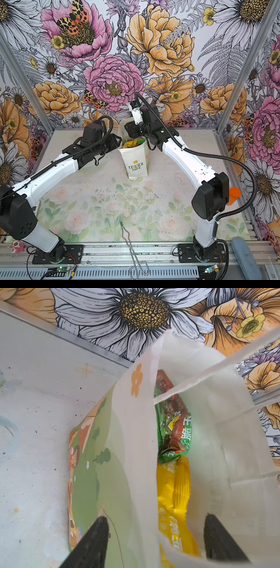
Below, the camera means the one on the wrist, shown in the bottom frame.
Along the tool axis, the yellow packet @ column 172, row 492 sits beyond the tool tip by 6.1 cm.
Distance from the claw tips to the green-and-orange packet @ column 173, row 425 is estimated at 15.4 cm.
Centering the tool tip on the yellow packet @ column 172, row 492 calls for a sideways translation of 1.5 cm right.
